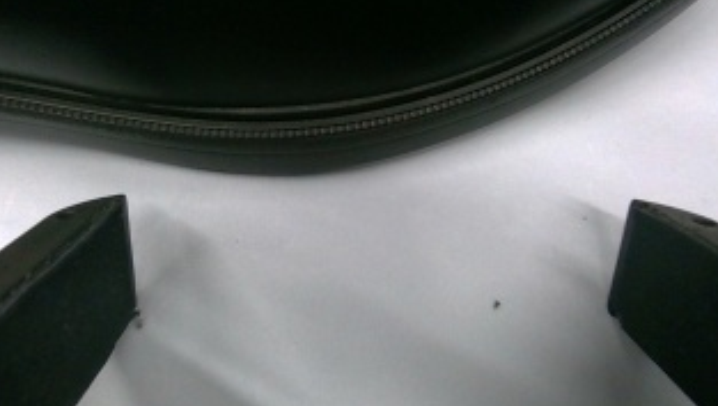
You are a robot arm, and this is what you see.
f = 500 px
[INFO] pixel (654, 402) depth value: 11 centimetres
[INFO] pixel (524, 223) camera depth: 14 centimetres
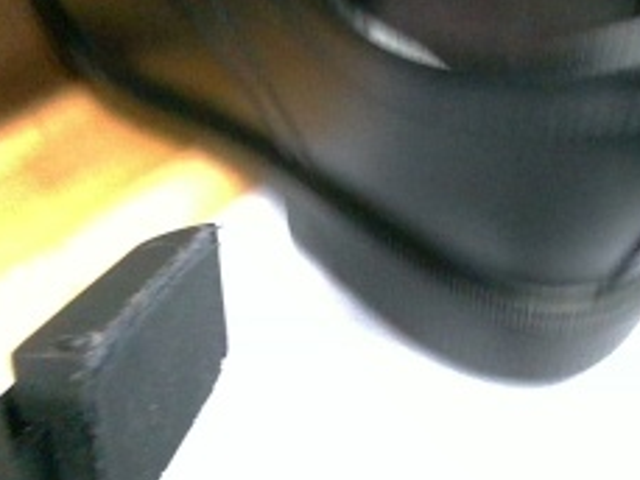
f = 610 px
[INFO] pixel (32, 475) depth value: 7 centimetres
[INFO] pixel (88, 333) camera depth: 7 centimetres
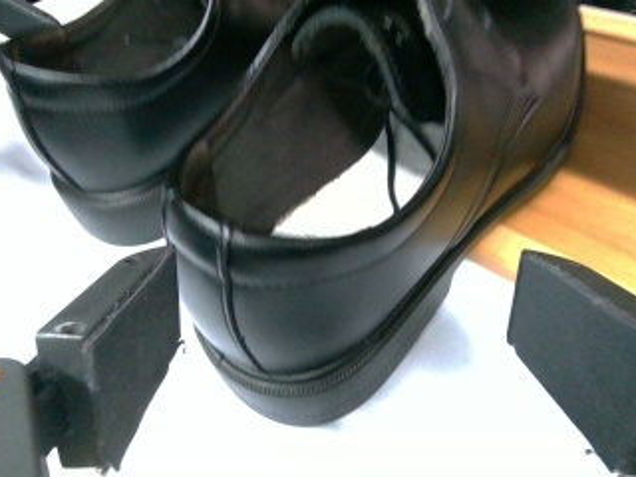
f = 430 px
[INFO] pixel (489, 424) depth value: 16 centimetres
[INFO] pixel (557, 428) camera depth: 16 centimetres
